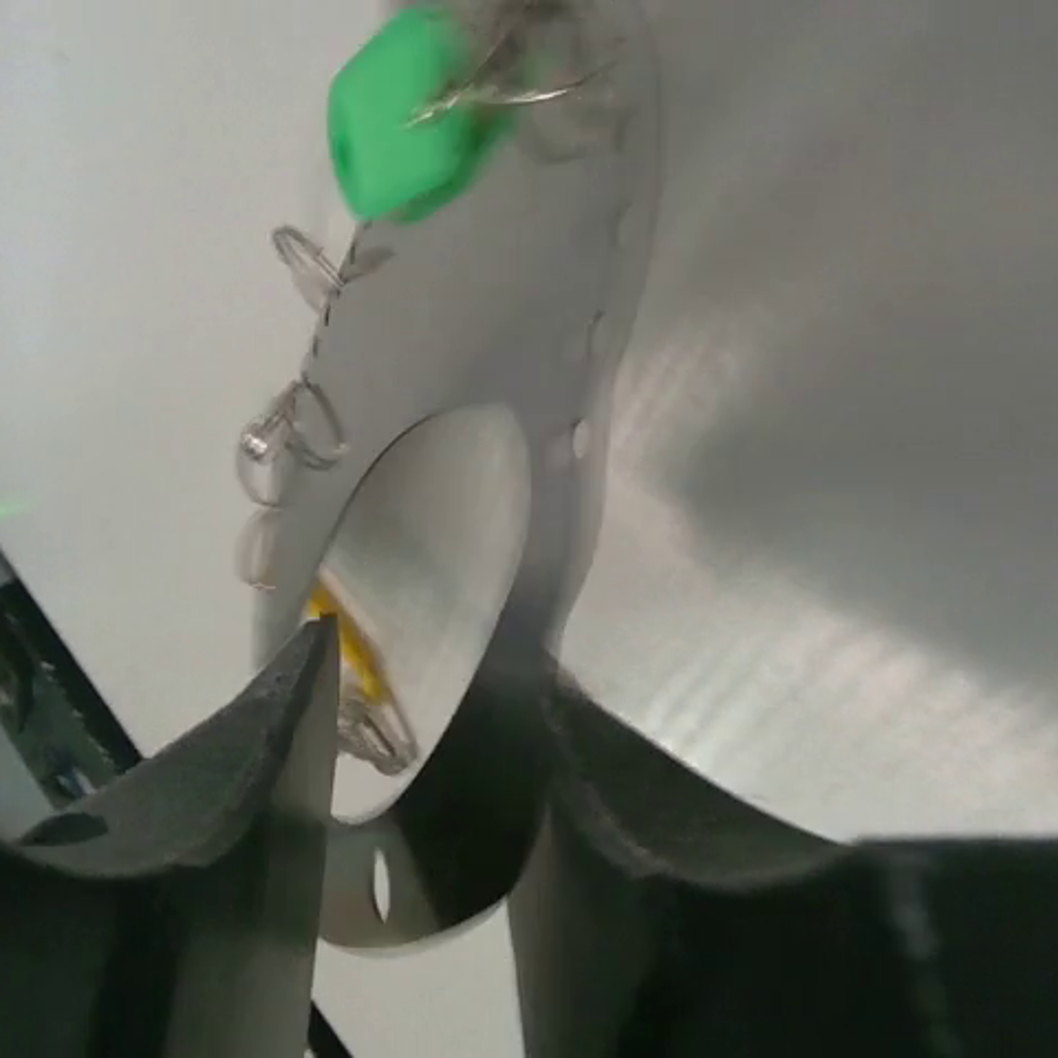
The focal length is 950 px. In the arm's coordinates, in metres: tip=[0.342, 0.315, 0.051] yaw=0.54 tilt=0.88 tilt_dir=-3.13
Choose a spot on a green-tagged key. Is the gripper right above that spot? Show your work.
Green-tagged key: at (406, 159)
Spot straight below the gripper: (570, 551)
Error right in the picture: about -0.007 m
Error up in the picture: about 0.070 m
Picture right, in the arm's axes = (cos(yaw), sin(yaw)) = (cos(0.54), sin(0.54)) = (0.858, 0.514)
Picture up, in the arm's axes = (-sin(yaw), cos(yaw)) = (-0.514, 0.858)
Move = error right * picture right + error up * picture up = -0.007 * (0.858, 0.514) + 0.070 * (-0.514, 0.858) = (-0.042, 0.056) m
Goal = tip + move = (0.342, 0.315) + (-0.042, 0.056) = (0.300, 0.371) m
Length of the move = sqrt((-0.042)^2 + 0.056^2) = 0.070 m
Lined up (within 0.02 m)? 0.070 >= 0.02, so no
